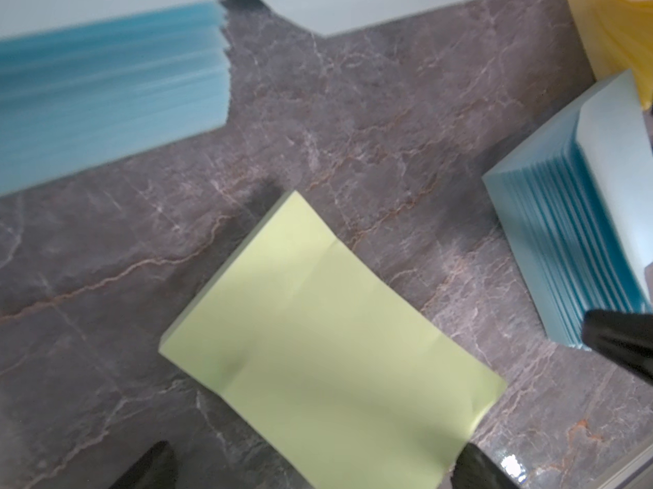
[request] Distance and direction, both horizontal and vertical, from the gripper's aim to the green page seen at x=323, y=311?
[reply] Right by 0.4 centimeters, up by 3.6 centimeters
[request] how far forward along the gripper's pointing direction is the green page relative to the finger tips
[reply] ~1.5 centimeters
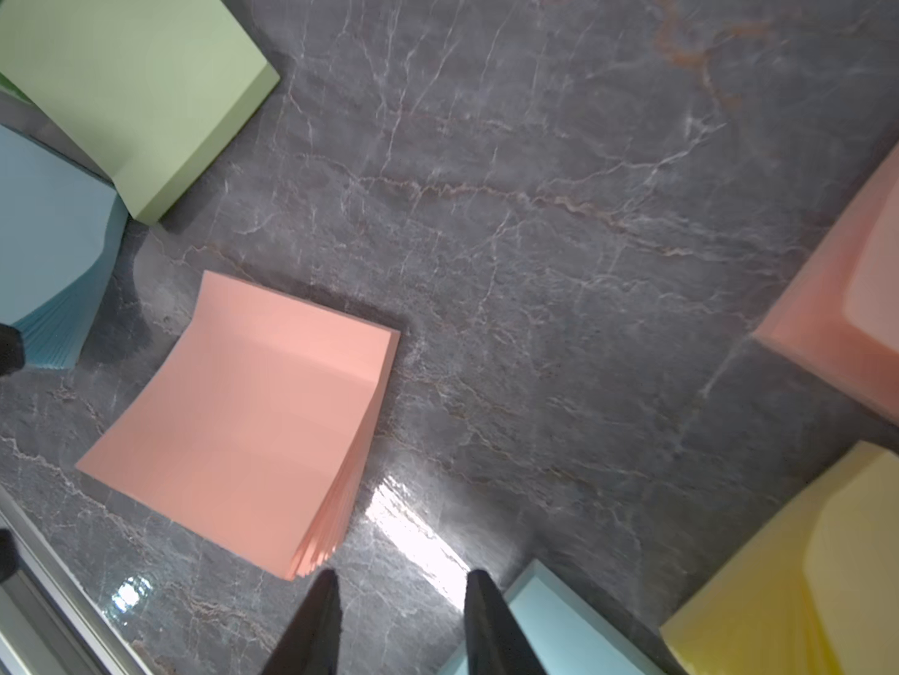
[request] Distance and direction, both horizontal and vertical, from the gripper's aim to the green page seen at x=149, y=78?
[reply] Left by 9.6 centimeters, up by 10.6 centimeters
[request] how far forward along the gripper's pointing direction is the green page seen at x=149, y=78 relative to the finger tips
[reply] ~12.0 centimeters
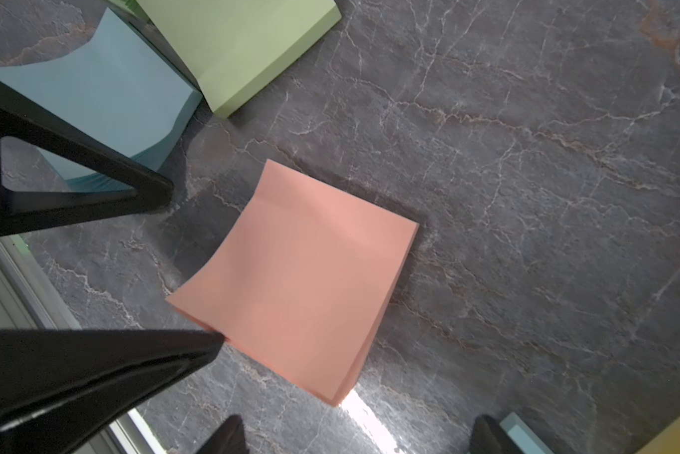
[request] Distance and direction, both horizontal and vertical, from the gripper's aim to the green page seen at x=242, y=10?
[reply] Left by 5.7 centimeters, up by 11.0 centimeters
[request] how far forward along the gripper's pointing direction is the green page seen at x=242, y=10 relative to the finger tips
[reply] ~13.1 centimeters
